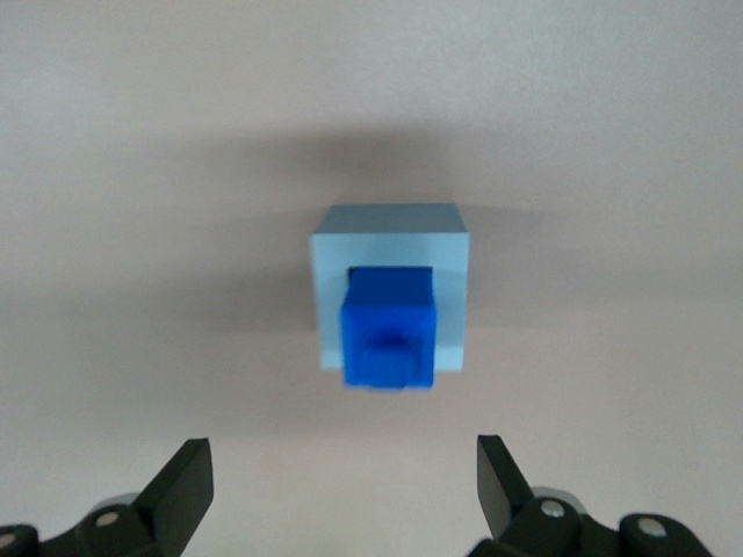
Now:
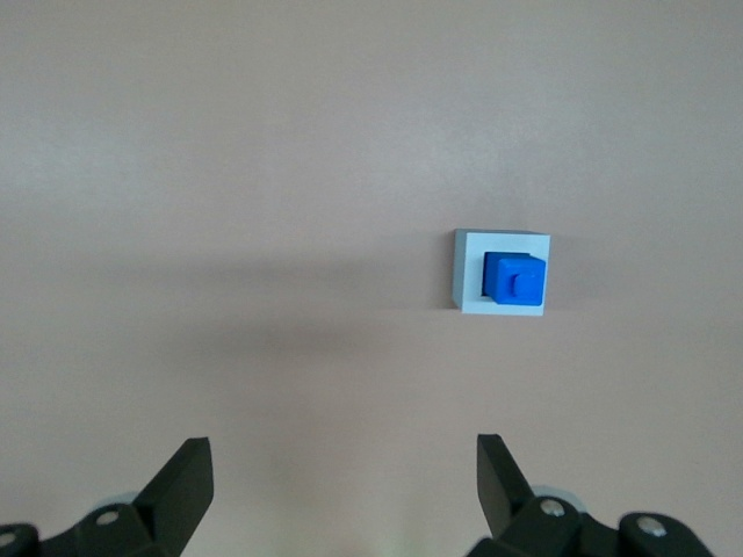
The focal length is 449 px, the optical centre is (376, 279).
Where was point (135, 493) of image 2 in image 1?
on the gripper
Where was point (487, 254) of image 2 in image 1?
[351, 272]
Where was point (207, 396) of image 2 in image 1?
[23, 446]
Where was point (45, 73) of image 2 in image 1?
out of view
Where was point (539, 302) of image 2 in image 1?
[428, 382]
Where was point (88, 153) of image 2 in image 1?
out of view
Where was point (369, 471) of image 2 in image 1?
[258, 530]
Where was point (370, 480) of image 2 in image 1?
[261, 540]
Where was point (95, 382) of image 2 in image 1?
out of view
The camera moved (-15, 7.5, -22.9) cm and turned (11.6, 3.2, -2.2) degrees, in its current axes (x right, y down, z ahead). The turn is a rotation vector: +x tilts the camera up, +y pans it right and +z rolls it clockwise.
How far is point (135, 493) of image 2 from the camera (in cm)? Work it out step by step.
Match in image 1: it moves with the camera, so can't triangulate
Depth by eye ~ 63.6 cm
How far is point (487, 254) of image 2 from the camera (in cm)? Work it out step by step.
Match in image 1: (351, 272)
Lens distortion: small
With the camera's turn undone = (351, 272) rotated by (-11.6, -3.2, 2.2) degrees = (324, 363)
Parallax in x = 324 - 487 = -163 px
Pixels from centre = 324 - 376 = -52 px
Depth = (focal length * move right - pixels from centre * move ahead) / parallax = (449 * (-15) - (-52) * (-22.9)) / (-163) = (-6735 - 1190.8) / (-163) = -7925.8 / (-163) = 48.6 cm
